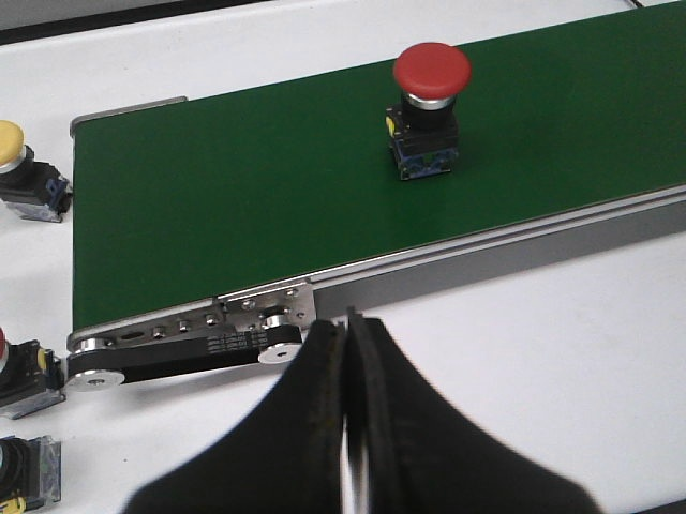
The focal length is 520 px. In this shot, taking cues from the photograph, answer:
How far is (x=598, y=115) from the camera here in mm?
343

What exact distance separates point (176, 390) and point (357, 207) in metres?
0.162

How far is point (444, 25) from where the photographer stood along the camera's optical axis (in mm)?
500

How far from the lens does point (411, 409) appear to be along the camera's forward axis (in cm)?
7.6

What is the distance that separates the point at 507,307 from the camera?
353 mm

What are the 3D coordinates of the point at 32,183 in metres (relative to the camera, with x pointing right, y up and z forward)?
(-0.215, 0.034, 0.365)

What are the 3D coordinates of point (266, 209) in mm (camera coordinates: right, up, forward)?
(-46, 14, 313)

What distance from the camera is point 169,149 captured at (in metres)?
0.339

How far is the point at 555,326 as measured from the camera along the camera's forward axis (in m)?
0.346

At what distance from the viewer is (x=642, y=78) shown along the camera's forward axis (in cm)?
35.9

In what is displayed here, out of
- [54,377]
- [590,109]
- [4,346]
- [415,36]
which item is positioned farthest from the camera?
[415,36]

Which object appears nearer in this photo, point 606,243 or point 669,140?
point 669,140

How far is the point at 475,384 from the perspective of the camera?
32.8 centimetres

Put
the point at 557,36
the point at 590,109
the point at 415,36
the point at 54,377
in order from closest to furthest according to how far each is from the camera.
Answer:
the point at 54,377, the point at 590,109, the point at 557,36, the point at 415,36

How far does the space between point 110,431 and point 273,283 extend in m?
0.141

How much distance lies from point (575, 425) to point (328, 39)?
37.8 cm

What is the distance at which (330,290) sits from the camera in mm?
338

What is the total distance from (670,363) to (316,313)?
0.738 ft

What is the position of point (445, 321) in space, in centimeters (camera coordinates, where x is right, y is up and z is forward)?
(6.7, -5.9, 34.9)

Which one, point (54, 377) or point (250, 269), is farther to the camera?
point (54, 377)

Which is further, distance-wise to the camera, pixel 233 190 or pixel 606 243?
pixel 606 243

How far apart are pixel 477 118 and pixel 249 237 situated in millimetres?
167

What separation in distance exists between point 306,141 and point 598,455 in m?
0.256
